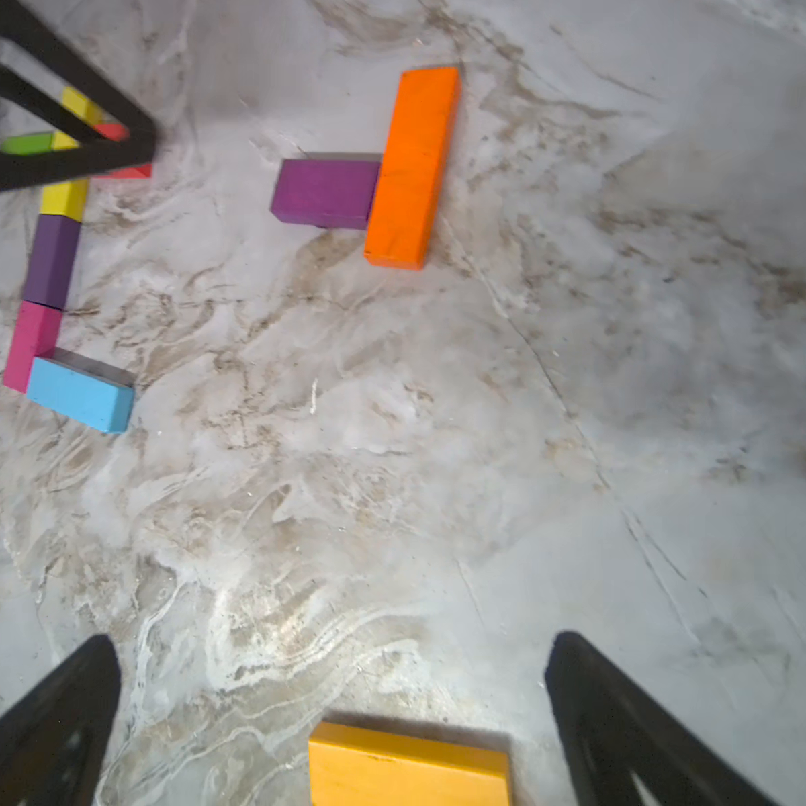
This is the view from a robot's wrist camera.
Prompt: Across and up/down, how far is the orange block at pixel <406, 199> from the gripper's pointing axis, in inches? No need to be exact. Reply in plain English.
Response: The sideways and vertical offset from the gripper's axis to the orange block at pixel <406, 199> is 1 in right and 3 in up.

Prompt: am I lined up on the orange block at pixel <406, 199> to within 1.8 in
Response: No.

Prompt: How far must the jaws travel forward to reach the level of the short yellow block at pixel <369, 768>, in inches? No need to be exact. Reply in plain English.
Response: The forward offset of the short yellow block at pixel <369, 768> from the gripper's fingertips along the gripper's axis is 2 in.

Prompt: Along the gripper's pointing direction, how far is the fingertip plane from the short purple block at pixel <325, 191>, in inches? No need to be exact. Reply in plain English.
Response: To be level with the short purple block at pixel <325, 191>, the gripper must still advance 8 in.

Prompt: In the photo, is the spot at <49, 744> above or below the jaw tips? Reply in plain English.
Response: The spot at <49, 744> appears below the jaw tips in the photo.

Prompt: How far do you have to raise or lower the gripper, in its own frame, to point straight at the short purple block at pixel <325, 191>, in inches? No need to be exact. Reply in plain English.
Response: The up/down move of the end effector in its own frame that lines it up with the short purple block at pixel <325, 191> is 3 in up.

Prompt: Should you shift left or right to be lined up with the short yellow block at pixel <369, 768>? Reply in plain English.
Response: Relative to the end effector, the short yellow block at pixel <369, 768> falls on the right.

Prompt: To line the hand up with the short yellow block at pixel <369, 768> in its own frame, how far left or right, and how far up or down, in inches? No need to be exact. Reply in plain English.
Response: The in-plane displacement from the gripper axis to the short yellow block at pixel <369, 768> amounts to 1 in right and 6 in down.

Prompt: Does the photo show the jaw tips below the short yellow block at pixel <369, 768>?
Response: No.

